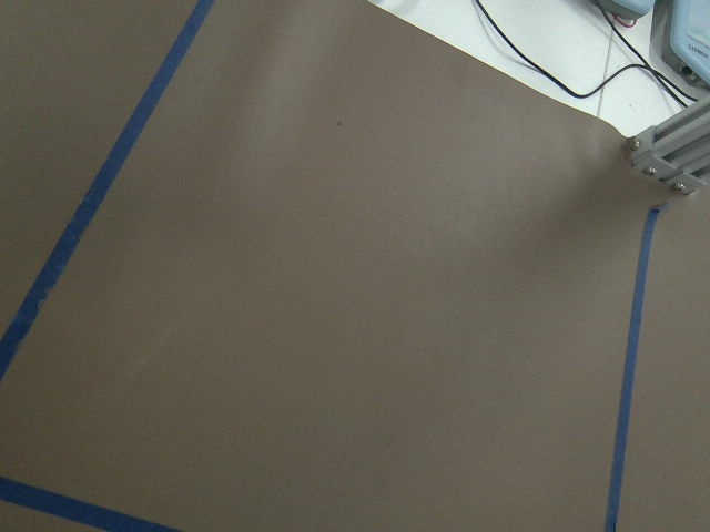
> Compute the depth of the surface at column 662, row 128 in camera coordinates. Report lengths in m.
Around 0.427 m
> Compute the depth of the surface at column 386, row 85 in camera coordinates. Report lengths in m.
Around 0.397 m
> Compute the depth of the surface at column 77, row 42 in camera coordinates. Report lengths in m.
Around 0.330 m
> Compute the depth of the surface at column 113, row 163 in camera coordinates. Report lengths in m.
Around 0.317 m
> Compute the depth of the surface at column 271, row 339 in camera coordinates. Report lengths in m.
Around 0.319 m
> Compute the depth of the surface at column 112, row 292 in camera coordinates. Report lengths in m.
Around 0.298 m
